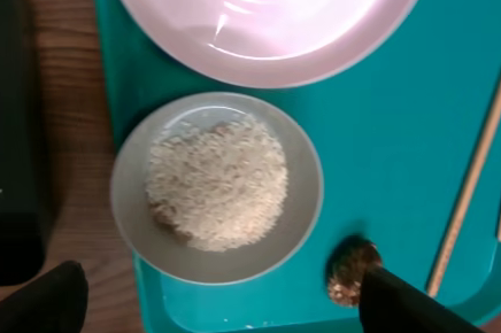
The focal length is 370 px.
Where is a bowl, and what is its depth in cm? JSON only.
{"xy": [205, 109], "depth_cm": 23.9}
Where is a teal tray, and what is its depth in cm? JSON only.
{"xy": [391, 117], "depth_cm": 25.8}
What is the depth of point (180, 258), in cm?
23.9
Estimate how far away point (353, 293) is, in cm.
28.0
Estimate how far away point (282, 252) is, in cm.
23.3
